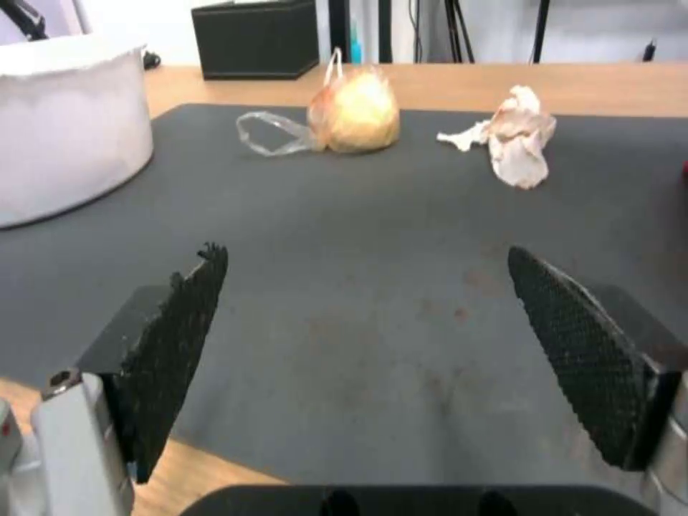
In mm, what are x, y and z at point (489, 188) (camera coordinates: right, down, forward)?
(125, -44, 302)

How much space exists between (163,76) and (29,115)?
0.533 m

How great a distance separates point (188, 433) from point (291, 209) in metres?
0.167

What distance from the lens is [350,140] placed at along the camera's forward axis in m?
0.358

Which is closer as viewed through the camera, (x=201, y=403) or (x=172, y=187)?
(x=201, y=403)

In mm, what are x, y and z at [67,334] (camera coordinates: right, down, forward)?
(-171, 36, 212)

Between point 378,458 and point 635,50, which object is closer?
point 378,458

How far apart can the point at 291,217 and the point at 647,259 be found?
251 mm

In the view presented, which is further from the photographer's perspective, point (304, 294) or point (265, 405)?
point (304, 294)

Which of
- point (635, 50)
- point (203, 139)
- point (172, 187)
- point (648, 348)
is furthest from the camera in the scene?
point (635, 50)

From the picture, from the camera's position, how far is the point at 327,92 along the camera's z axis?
0.369 m

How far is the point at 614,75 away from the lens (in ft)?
1.702

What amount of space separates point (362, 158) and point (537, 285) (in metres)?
0.270

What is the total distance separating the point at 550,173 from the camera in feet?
1.030

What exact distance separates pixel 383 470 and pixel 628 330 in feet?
0.332

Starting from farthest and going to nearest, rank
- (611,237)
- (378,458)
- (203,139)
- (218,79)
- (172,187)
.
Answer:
(218,79), (203,139), (172,187), (611,237), (378,458)

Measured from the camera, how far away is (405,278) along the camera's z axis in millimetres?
228

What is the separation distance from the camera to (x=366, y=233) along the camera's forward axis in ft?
0.874

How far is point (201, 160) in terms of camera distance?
1.268ft

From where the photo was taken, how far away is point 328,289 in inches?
8.88

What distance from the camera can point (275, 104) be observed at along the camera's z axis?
52.7 centimetres

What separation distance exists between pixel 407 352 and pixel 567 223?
0.159 metres

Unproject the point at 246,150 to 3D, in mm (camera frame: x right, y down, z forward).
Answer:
(-114, -90, 398)
